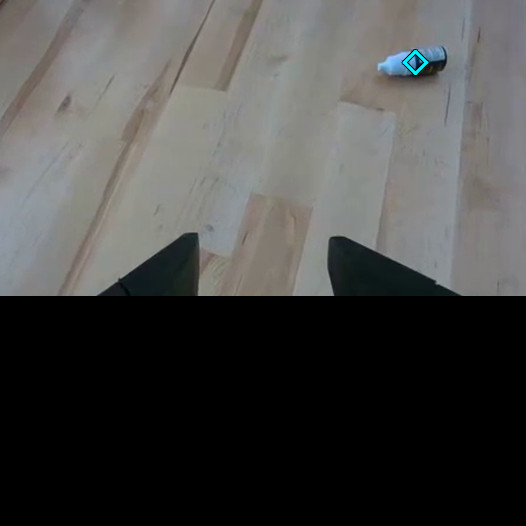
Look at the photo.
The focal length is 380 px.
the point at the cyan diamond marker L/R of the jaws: Right
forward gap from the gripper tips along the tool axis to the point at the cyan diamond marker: 0.20 m
